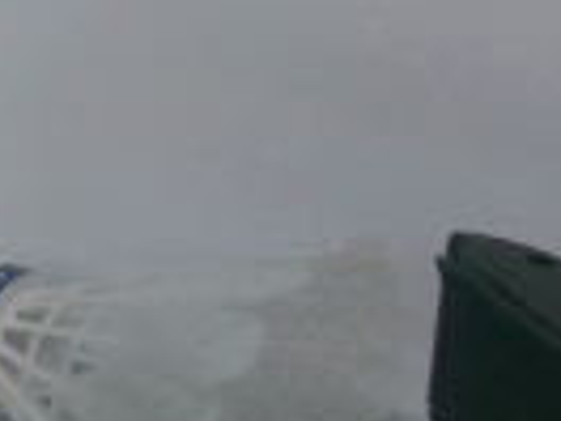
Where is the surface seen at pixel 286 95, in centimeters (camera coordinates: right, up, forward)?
(0.0, 2.5, 20.3)

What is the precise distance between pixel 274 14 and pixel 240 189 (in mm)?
50

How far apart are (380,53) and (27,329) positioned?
103mm

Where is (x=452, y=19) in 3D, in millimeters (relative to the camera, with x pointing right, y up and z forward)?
(36, 42, 216)

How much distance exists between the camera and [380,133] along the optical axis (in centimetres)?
19.7

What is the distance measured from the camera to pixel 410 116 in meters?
0.200

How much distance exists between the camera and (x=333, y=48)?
211 mm

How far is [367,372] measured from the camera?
16.3 cm

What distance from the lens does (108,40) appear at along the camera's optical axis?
214mm

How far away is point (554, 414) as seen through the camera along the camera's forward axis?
0.083 m

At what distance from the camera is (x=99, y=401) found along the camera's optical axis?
147mm

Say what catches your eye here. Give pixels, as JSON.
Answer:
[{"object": "white shuttlecock", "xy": [180, 410]}]

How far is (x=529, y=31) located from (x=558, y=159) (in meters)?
0.035

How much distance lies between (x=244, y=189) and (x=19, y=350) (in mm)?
62

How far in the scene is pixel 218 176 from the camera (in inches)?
7.52
